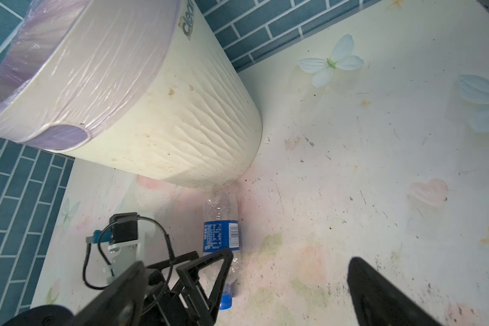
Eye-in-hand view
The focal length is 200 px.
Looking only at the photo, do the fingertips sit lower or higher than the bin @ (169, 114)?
lower
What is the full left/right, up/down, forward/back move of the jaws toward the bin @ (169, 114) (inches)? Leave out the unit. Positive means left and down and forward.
(3.1, -0.9, 6.0)
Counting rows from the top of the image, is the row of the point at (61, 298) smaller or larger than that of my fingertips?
larger
